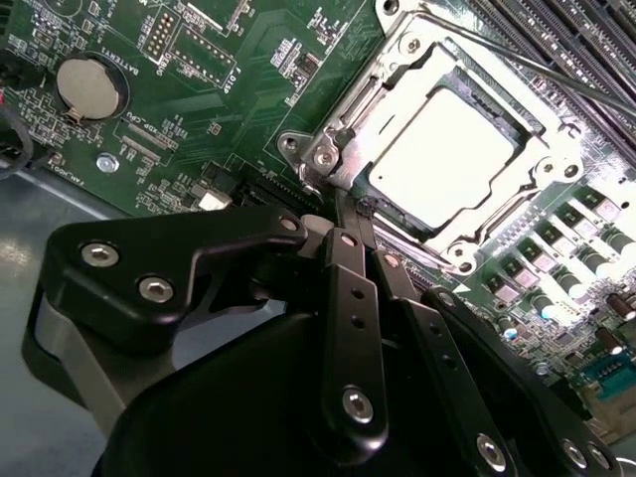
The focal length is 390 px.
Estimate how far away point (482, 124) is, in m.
0.136
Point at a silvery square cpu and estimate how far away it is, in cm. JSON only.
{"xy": [448, 150], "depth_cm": 14.0}
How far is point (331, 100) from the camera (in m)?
0.138
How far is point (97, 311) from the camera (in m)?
0.066
